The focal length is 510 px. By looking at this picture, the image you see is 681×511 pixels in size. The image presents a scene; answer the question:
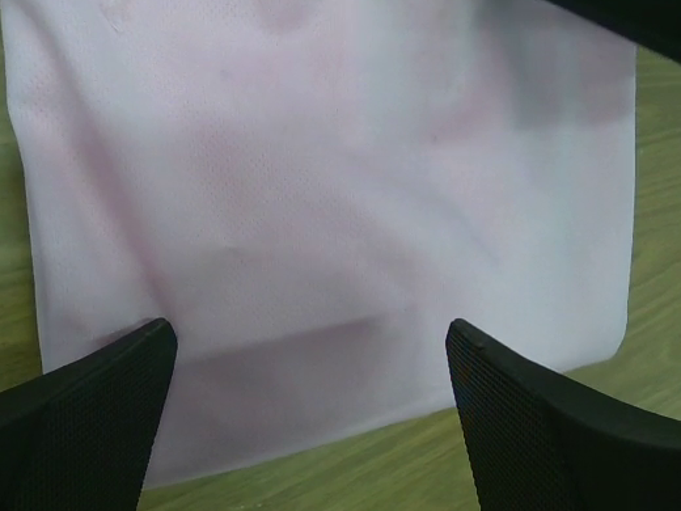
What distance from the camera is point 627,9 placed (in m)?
0.131

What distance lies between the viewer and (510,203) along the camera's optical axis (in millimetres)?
211

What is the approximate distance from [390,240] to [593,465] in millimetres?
120

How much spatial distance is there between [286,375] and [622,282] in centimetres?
17.5

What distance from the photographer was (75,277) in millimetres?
135

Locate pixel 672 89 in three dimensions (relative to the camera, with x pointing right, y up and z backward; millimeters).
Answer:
(180, 90, -281)

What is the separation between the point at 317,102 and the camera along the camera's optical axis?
0.533 ft

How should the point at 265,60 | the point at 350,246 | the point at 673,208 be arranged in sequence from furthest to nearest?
the point at 673,208 > the point at 350,246 > the point at 265,60

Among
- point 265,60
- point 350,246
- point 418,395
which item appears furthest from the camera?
point 418,395

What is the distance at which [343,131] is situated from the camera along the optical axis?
16.8 centimetres

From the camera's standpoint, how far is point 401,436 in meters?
0.202

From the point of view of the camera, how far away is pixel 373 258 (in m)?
0.180

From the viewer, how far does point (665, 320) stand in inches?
11.62

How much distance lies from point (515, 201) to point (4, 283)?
0.182 metres

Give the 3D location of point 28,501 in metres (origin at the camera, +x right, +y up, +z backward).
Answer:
(-0.049, -0.038, -0.077)

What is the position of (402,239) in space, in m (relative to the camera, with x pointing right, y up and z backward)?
(0.022, 0.006, -0.185)

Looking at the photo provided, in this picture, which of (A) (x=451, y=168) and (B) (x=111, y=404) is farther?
(A) (x=451, y=168)

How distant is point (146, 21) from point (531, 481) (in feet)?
0.465

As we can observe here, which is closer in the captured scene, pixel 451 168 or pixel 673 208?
pixel 451 168

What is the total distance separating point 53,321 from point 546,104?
0.651ft

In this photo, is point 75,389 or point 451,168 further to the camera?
point 451,168

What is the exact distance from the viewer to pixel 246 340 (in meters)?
0.164

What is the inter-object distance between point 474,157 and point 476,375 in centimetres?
10.3
